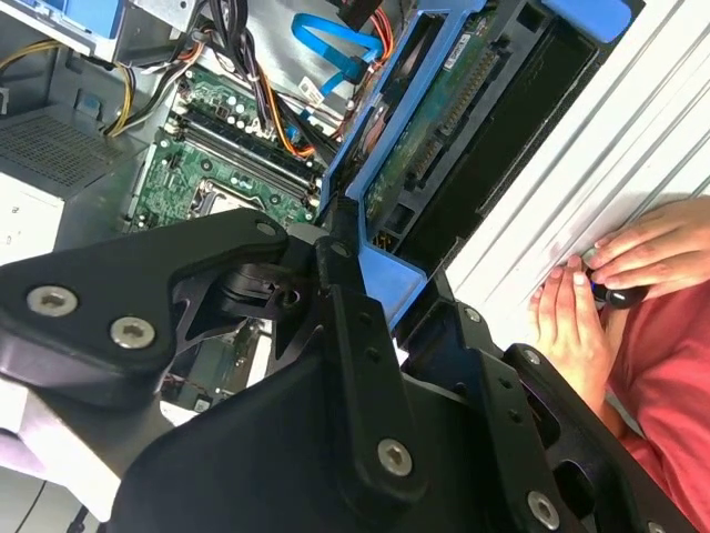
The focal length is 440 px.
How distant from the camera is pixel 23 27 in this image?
1.088 ft

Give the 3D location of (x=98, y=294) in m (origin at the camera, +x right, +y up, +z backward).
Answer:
(-0.042, -0.005, -0.072)

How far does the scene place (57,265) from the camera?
73 mm

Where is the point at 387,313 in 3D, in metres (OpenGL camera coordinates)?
(0.011, -0.016, -0.136)

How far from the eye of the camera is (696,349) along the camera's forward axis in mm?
576

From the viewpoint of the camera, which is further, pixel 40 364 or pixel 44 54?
pixel 44 54

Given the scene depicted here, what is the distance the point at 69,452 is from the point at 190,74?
0.403 meters

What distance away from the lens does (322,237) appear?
0.415 ft

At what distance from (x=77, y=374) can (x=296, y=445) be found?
0.035 meters

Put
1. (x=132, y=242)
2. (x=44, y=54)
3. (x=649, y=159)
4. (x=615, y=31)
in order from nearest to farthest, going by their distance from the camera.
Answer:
(x=132, y=242) → (x=615, y=31) → (x=44, y=54) → (x=649, y=159)

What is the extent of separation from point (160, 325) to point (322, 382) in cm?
3.1

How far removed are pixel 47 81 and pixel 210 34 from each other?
16.5 cm

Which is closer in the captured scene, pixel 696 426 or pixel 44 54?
pixel 44 54

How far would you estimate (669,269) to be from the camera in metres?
0.433

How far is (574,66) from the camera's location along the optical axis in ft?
0.367

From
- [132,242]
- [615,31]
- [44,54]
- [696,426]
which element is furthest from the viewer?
[696,426]

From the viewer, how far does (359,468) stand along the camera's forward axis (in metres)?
0.062

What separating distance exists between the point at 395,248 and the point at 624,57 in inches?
15.96

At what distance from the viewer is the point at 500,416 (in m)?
0.086

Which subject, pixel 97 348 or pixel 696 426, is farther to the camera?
pixel 696 426

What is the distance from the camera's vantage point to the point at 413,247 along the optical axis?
0.139 meters

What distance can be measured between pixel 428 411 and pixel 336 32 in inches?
11.36

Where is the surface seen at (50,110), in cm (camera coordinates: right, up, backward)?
(-27.9, 14.1, -40.0)
